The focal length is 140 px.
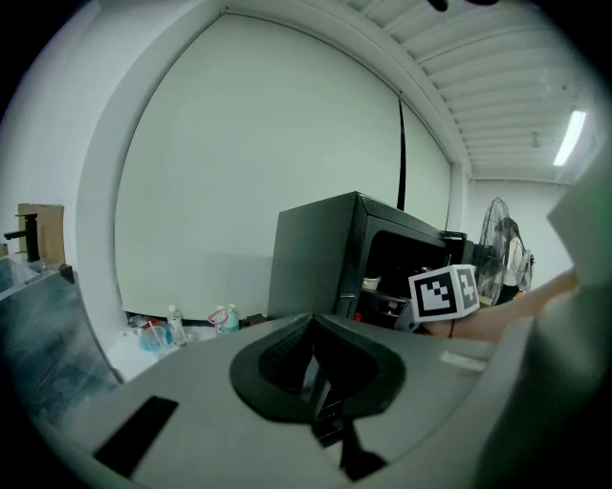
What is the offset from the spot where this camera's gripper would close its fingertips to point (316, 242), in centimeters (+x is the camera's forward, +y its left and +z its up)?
(8.8, -0.4, 5.6)

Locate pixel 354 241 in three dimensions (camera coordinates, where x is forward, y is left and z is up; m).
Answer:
(0.145, -0.048, 0.003)

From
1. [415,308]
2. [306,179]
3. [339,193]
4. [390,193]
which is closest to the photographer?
[415,308]

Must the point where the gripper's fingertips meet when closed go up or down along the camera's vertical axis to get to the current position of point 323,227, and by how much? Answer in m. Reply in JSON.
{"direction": "up", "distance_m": 0.074}

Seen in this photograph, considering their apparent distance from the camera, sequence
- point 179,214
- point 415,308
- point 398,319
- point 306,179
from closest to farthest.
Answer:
point 415,308 < point 398,319 < point 179,214 < point 306,179

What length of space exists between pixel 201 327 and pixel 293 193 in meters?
0.820

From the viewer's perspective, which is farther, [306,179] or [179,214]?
[306,179]

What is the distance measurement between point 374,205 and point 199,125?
803 millimetres

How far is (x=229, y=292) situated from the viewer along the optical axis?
61.0cm

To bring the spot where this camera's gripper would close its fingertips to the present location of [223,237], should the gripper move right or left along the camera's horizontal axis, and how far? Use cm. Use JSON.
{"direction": "left", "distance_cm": 37.3}

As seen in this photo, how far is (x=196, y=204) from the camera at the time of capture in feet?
1.672

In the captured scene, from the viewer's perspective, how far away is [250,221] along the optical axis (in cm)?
62.0

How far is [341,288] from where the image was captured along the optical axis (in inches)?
5.80

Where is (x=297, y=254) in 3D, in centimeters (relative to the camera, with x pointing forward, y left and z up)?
(25.0, 1.7, -1.9)

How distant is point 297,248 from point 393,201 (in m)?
1.130

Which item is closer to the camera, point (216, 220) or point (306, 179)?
point (216, 220)

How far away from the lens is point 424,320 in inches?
5.92

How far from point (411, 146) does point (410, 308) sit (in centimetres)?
169.2

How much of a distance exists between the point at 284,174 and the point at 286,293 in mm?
580

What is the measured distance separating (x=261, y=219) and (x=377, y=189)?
82.7 cm

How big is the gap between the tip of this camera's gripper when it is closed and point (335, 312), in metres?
0.051

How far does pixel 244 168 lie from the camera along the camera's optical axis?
1.884 feet

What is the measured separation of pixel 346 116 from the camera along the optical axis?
0.762 metres

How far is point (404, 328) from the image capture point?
17.6 cm

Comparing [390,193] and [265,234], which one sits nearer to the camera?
[265,234]

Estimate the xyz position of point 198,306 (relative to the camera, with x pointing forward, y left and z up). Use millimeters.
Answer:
(552, 510, -292)

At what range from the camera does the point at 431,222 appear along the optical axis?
146.8 cm
